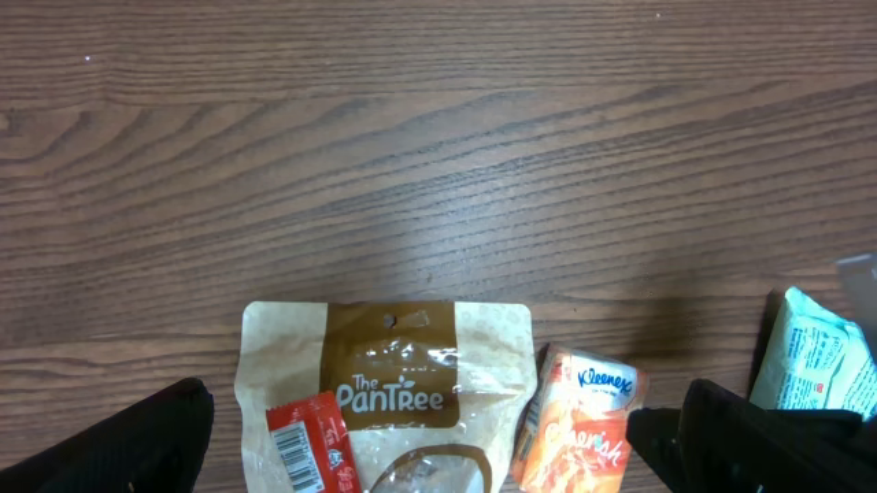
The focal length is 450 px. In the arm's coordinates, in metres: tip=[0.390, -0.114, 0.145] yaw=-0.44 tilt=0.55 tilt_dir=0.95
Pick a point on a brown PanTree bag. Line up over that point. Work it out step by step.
Brown PanTree bag: pixel (388, 377)
Where the gripper would land: (409, 333)
Error right in the picture ~ -0.011 m
Error up in the picture ~ -0.022 m
Picture right, in the arm's axes = (cos(yaw), sin(yaw)) = (cos(-0.44), sin(-0.44)) = (0.905, -0.426)
Picture up, in the arm's axes = (-sin(yaw), cos(yaw)) = (0.426, 0.905)
Move = error right * picture right + error up * picture up = -0.011 * (0.905, -0.426) + (-0.022) * (0.426, 0.905) = (-0.019, -0.015) m
New position = tip + move = (0.390, -0.114) + (-0.019, -0.015) = (0.371, -0.129) m
Distance to move = sqrt((-0.019)**2 + (-0.015)**2) = 0.024 m
Lined up before moving (within 0.02 m)? 0.024 >= 0.02, so no
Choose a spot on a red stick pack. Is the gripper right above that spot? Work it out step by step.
Red stick pack: pixel (314, 441)
Where the gripper would land: (409, 333)
Error right in the picture ~ -0.044 m
Error up in the picture ~ -0.048 m
Picture right, in the arm's axes = (cos(yaw), sin(yaw)) = (cos(-0.44), sin(-0.44)) = (0.905, -0.426)
Picture up, in the arm's axes = (-sin(yaw), cos(yaw)) = (0.426, 0.905)
Move = error right * picture right + error up * picture up = -0.044 * (0.905, -0.426) + (-0.048) * (0.426, 0.905) = (-0.060, -0.025) m
New position = tip + move = (0.390, -0.114) + (-0.060, -0.025) = (0.330, -0.139) m
Distance to move = sqrt((-0.060)**2 + (-0.025)**2) = 0.065 m
Lined up (within 0.02 m)? 0.065 >= 0.02, so no
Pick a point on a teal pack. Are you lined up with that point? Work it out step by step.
Teal pack: pixel (822, 363)
Where the gripper would land: (409, 333)
Error right in the picture ~ 0.228 m
Error up in the picture ~ -0.017 m
Picture right, in the arm's axes = (cos(yaw), sin(yaw)) = (cos(-0.44), sin(-0.44)) = (0.905, -0.426)
Picture up, in the arm's axes = (-sin(yaw), cos(yaw)) = (0.426, 0.905)
Move = error right * picture right + error up * picture up = 0.228 * (0.905, -0.426) + (-0.017) * (0.426, 0.905) = (0.199, -0.113) m
New position = tip + move = (0.390, -0.114) + (0.199, -0.113) = (0.589, -0.227) m
Distance to move = sqrt(0.199**2 + (-0.113)**2) = 0.229 m
Lined up (within 0.02 m)? 0.229 >= 0.02, so no
